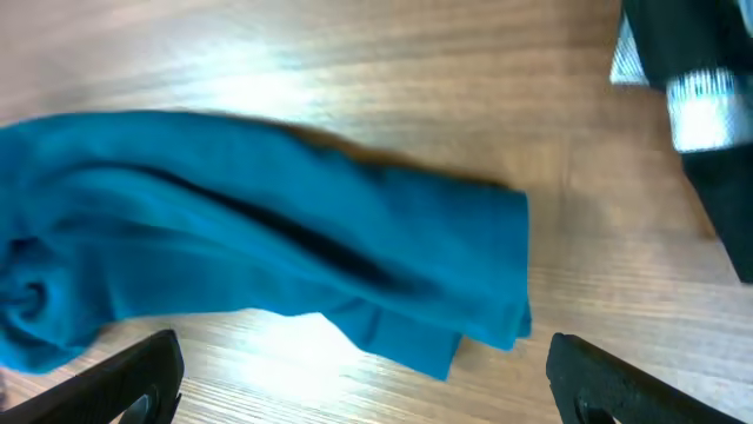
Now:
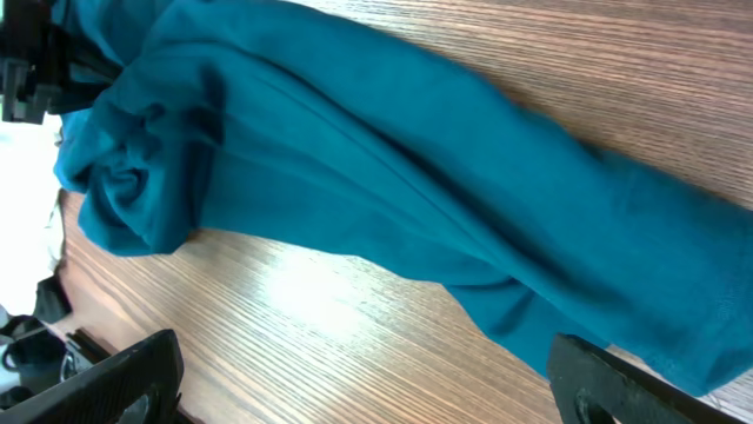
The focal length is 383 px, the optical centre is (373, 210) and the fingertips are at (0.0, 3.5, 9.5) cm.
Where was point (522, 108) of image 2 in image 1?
[322, 150]
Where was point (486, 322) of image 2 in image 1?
[356, 335]
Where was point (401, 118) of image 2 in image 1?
[242, 180]
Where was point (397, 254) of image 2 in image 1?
[277, 297]
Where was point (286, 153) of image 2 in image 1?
[163, 230]
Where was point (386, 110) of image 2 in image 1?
[228, 176]
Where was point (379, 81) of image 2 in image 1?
[217, 156]
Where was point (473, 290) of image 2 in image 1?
[341, 311]
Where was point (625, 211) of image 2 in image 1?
[412, 211]
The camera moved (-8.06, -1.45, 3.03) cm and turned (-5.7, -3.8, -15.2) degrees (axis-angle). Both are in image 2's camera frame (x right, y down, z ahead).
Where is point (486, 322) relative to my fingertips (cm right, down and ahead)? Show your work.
In image 1: (356, 335)
Lens distortion: small
Without the rotation = (356, 335) rotated by (5.7, 3.8, 15.2) degrees = (355, 289)
Shift in x = 355 - 486 = -131 px
Pixels from centre = 355 - 373 = -18 px
Depth = (focal length · move right - pixels from centre · move ahead) / shift = (383 · (-8.06) - (-18) · 3.03) / (-131) = (-3086.98 - (-54.54)) / (-131) = -3032.44 / (-131) = 23.1 cm
Right of the camera = (x - centre x) · depth / focal length = (486 - 373) · 23.1 / 383 = 6.8 cm
Down from the camera = (y - centre y) · depth / focal length = (322 - 210) · 23.1 / 383 = 6.8 cm
Offset = (right, down, depth) - fingertips = (6.8, 6.8, 23.1) - (0.0, 3.5, 9.5) = (6.8, 3.3, 13.6) cm
If I closed now, would that point be between the fingertips? no
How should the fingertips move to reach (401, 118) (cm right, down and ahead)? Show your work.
In image 1: (242, 180)
Lens distortion: small
Without the rotation = (242, 180) rotated by (5.7, 3.8, 15.2) degrees = (285, 113)
Shift in x = 285 - 401 = -116 px
Pixels from centre = 285 - 373 = -88 px
Depth = (focal length · move right - pixels from centre · move ahead) / shift = (383 · (-8.06) - (-88) · 3.03) / (-116) = (-3086.98 - (-266.64)) / (-116) = -2820.34 / (-116) = 24.3 cm
Right of the camera = (x - centre x) · depth / focal length = (401 - 373) · 24.3 / 383 = 1.8 cm
Down from the camera = (y - centre y) · depth / focal length = (118 - 210) · 24.3 / 383 = -5.8 cm
Offset = (right, down, depth) - fingertips = (1.8, -5.8, 24.3) - (0.0, 3.5, 9.5) = (1.8, -9.3, 14.8) cm
If I closed now, would that point be between the fingertips? no
